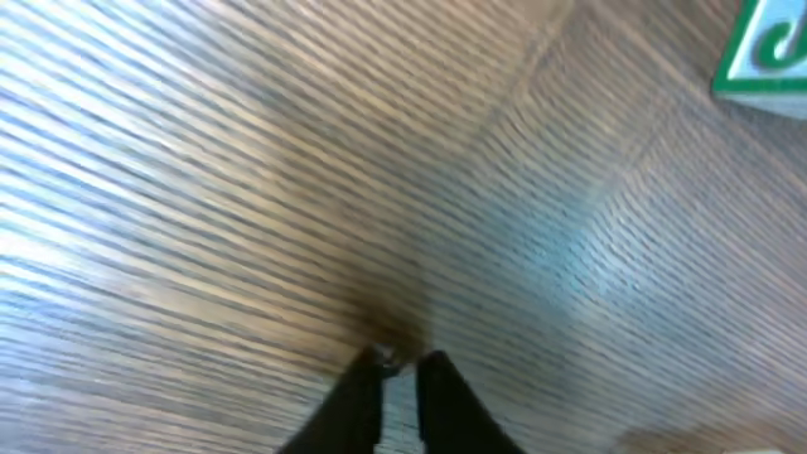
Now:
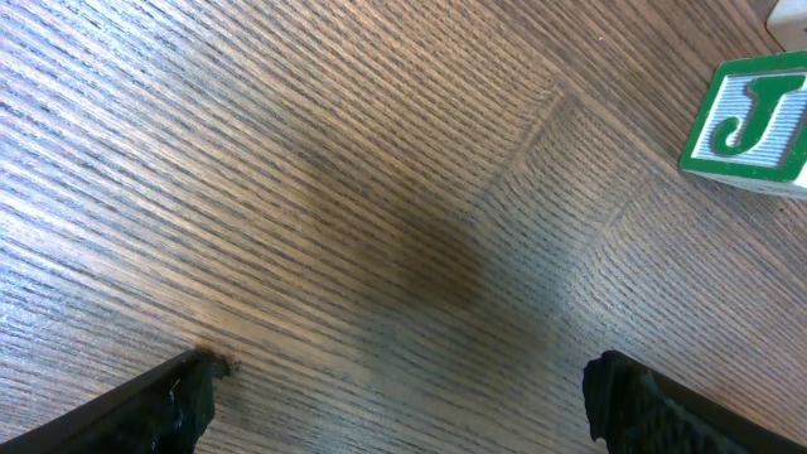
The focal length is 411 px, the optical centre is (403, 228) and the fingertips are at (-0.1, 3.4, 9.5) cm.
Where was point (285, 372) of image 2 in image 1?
[260, 357]
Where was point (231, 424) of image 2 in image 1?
[198, 418]
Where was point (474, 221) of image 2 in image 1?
[471, 168]
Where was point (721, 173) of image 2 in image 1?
[768, 93]
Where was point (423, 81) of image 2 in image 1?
out of view
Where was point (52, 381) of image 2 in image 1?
out of view
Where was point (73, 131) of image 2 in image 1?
out of view
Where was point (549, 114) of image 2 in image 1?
[557, 30]
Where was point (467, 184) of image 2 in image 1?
[460, 122]
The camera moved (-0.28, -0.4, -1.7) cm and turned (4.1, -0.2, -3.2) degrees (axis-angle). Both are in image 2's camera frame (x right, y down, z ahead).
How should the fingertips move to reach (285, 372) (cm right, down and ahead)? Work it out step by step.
In image 1: (260, 357)
Lens distortion: small
Without the rotation = (260, 357) rotated by (-4.1, 0.2, 3.2) degrees = (250, 381)
Shift in x = 250 - 285 = -35 px
Pixels from centre = 250 - 403 = -153 px
Depth = (focal length * move right - pixels from centre * move ahead) / shift = (411 * (-0.28) - (-153) * (-1.7)) / (-35) = (-115.08 - 260.1) / (-35) = -375.18 / (-35) = 10.7 cm
Right of the camera = (x - centre x) * depth / focal length = (285 - 403) * 10.7 / 411 = -3.1 cm
Down from the camera = (y - centre y) * depth / focal length = (372 - 228) * 10.7 / 411 = 3.7 cm
Offset = (right, down, depth) - fingertips = (-3.1, 3.7, 10.7) - (-0.1, 3.4, 9.5) = (-3.0, 0.3, 1.2) cm
Between the fingers? maybe
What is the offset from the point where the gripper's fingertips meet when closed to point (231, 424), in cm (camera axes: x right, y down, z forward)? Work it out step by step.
In image 1: (198, 418)
Lens distortion: small
Without the rotation = (198, 418) rotated by (-4.1, 0.2, 3.2) degrees = (181, 442)
Shift in x = 181 - 231 = -50 px
Pixels from centre = 181 - 403 = -222 px
Depth = (focal length * move right - pixels from centre * move ahead) / shift = (411 * (-0.28) - (-222) * (-1.7)) / (-50) = (-115.08 - 377.4) / (-50) = -492.48 / (-50) = 9.8 cm
Right of the camera = (x - centre x) * depth / focal length = (231 - 403) * 9.8 / 411 = -4.1 cm
Down from the camera = (y - centre y) * depth / focal length = (424 - 228) * 9.8 / 411 = 4.7 cm
Offset = (right, down, depth) - fingertips = (-4.1, 4.7, 9.8) - (-0.1, 3.4, 9.5) = (-4.0, 1.3, 0.3) cm
Between the fingers? maybe
